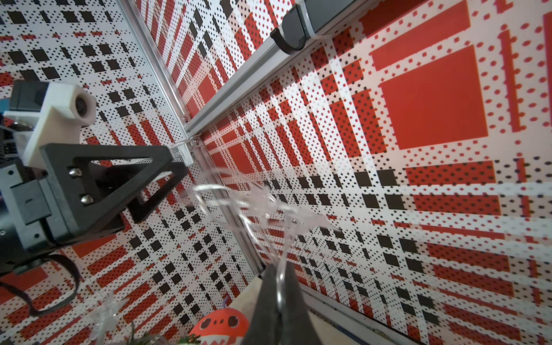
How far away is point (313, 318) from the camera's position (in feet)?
1.33

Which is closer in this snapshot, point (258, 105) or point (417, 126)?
point (417, 126)

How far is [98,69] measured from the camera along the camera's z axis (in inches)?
17.80

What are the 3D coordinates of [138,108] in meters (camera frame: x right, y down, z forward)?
(-0.359, -0.146, 0.495)

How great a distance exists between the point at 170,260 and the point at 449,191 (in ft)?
1.96

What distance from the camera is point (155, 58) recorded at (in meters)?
0.51

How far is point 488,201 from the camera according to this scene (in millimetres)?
184

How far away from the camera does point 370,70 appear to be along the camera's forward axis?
0.20m

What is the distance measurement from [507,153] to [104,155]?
333 mm

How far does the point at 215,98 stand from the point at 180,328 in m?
0.56

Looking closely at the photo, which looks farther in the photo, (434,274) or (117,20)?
(117,20)

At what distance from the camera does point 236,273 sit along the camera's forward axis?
24.71 inches

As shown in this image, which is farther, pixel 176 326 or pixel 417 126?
pixel 176 326

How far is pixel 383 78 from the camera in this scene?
19.2 centimetres

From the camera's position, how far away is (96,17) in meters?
0.46

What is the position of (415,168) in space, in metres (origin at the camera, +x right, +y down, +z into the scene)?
(0.152, -0.001, 0.214)

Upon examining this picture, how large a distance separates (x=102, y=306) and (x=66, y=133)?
437mm

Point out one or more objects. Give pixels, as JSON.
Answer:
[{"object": "clear string light", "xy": [248, 203]}]
